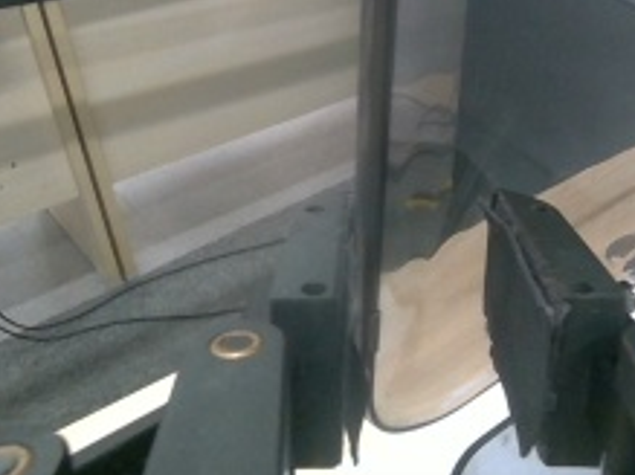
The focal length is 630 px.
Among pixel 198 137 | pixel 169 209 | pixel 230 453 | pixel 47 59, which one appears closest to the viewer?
pixel 230 453

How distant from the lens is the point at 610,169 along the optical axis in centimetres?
13.5

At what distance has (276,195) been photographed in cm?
172.5

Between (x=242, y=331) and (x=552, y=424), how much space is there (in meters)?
0.040

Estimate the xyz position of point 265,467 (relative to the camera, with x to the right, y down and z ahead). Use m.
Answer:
(-0.004, 0.020, 0.055)

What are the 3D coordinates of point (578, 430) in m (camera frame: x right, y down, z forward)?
(0.033, 0.024, 0.078)

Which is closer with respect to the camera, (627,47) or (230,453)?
(230,453)

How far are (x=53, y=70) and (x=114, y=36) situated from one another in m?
0.130

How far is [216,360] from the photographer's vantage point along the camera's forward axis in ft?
0.230

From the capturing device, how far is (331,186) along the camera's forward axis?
5.695 ft

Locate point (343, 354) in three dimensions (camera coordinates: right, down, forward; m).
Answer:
(0.003, 0.015, 0.082)

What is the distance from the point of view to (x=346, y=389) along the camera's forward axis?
0.279 feet

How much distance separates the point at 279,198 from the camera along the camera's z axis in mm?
1706

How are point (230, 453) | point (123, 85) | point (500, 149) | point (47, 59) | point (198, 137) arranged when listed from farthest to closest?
point (198, 137), point (123, 85), point (47, 59), point (500, 149), point (230, 453)

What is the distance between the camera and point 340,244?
0.090m

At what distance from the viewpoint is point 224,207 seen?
1.686 meters

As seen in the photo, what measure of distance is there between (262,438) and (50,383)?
4.249 feet

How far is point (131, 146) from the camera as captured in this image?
4.353 ft

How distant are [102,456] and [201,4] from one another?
4.323ft

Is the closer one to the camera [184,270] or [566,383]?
[566,383]

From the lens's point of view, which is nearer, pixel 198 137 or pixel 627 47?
pixel 627 47

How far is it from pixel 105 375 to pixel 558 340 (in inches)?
49.65

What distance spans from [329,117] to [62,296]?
40.63 inches
